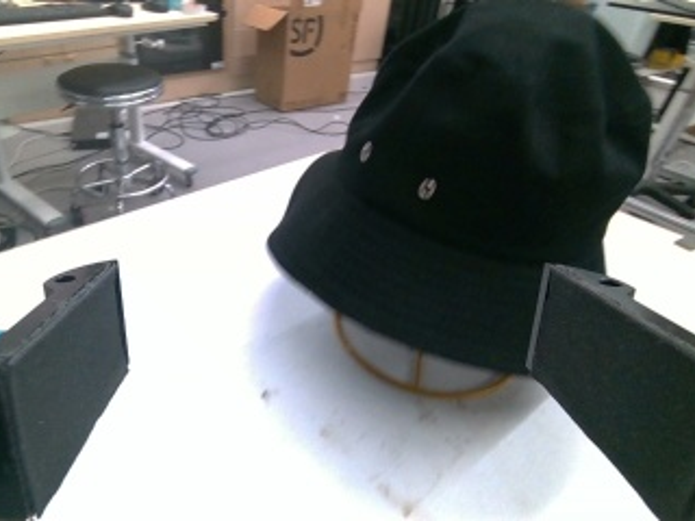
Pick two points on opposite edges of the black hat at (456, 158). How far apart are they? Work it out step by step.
True span ≈ 18.2 cm
Opposite edges: (367, 95), (603, 263)
Span in pixels = √((603 − 367)² + (263 − 95)²) = 290 px
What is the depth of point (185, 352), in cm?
37.1
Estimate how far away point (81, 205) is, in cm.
168.0
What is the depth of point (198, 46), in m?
2.69
